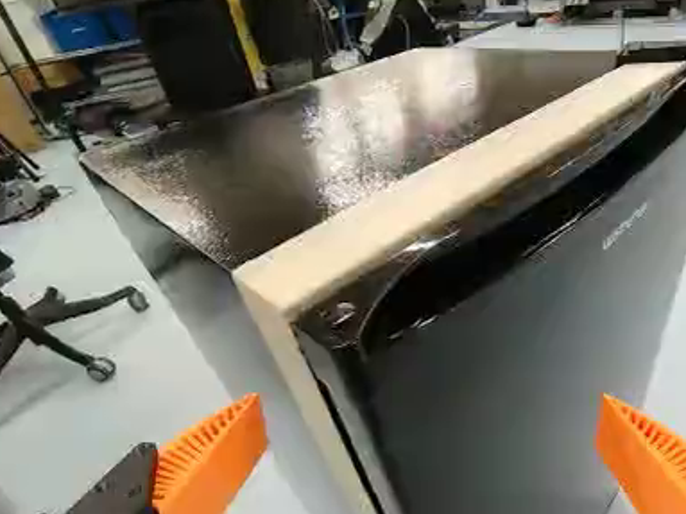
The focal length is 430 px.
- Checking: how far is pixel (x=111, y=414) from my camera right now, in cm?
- Around 125.6 cm.
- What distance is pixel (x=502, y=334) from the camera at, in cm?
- Depth: 21.2 cm.
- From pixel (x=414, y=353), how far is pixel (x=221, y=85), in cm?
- About 409.4 cm apart.
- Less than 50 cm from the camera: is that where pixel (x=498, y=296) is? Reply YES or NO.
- YES
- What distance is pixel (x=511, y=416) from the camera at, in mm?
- Maybe 255 mm.
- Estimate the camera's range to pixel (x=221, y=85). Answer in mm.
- The camera is 3902 mm from pixel (x=221, y=85).
